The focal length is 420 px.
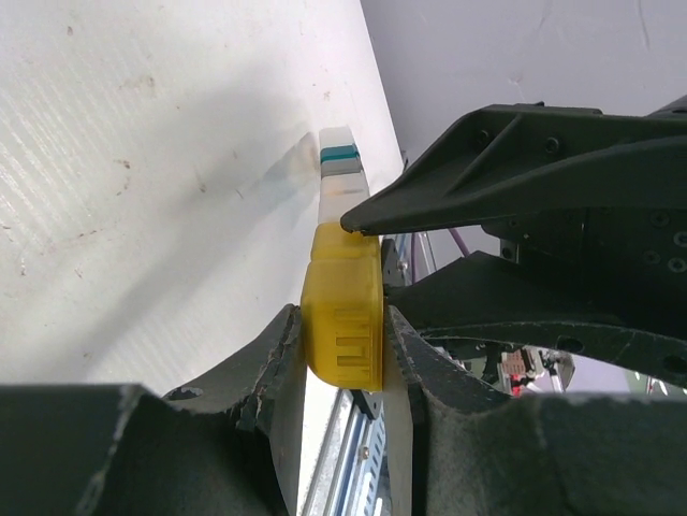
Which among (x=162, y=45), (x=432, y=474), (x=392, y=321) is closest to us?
(x=432, y=474)

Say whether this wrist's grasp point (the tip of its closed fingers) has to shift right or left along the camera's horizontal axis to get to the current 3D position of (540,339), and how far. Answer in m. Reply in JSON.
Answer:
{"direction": "right", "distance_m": 0.076}

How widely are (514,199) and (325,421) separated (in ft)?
0.724

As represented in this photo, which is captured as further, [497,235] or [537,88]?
[537,88]

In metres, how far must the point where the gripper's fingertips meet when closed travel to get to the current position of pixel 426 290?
0.049

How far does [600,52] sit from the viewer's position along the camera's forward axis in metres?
0.504

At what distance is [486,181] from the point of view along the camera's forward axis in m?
0.149

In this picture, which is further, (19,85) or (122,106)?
(122,106)

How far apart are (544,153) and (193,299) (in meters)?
0.156

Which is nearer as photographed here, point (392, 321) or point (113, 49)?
point (392, 321)

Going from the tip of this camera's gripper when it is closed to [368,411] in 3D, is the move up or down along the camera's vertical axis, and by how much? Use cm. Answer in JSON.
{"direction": "down", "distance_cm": 11.1}

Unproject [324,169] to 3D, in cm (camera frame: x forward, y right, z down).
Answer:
(22.5, -1.0, -4.9)

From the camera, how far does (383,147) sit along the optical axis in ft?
1.689

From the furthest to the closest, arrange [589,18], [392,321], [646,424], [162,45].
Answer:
[589,18]
[162,45]
[392,321]
[646,424]

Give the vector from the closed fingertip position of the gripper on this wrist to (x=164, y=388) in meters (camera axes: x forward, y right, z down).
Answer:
(0.018, -0.072, 0.032)

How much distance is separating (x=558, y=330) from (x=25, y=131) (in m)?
0.194

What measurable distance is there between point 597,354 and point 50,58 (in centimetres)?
21.8

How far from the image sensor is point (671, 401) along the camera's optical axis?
0.107 ft

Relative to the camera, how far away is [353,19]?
0.451m

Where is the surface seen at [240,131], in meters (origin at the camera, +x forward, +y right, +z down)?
(0.235, -0.058, -0.073)

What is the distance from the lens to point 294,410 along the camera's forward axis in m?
0.101

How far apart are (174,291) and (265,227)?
3.30 inches

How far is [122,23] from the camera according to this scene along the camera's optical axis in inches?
6.54

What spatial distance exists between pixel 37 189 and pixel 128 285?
44mm

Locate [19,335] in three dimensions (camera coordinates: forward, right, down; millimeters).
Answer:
(120, -94, 21)

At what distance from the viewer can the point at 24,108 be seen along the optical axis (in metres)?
0.128

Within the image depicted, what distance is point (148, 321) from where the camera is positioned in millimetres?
163
